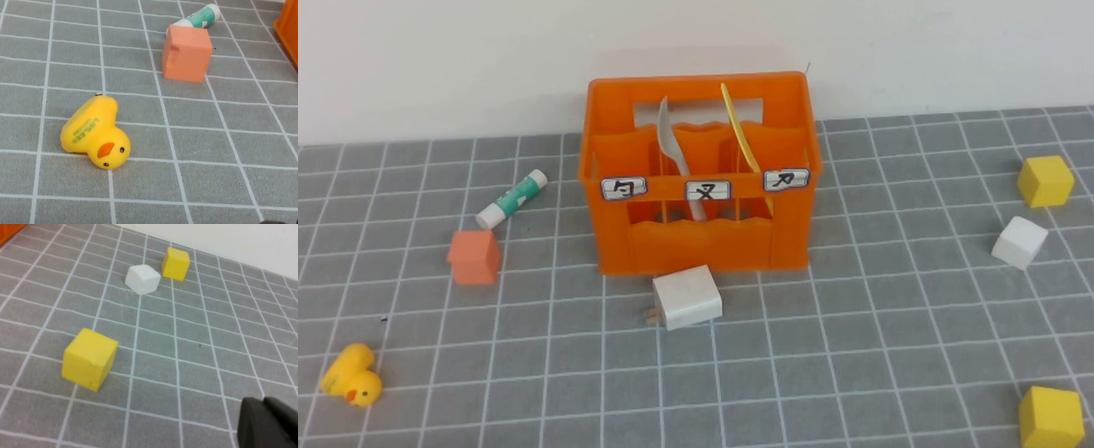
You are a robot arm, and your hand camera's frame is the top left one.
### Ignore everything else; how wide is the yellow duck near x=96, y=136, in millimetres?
46 mm

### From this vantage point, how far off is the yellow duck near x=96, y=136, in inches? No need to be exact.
12 in

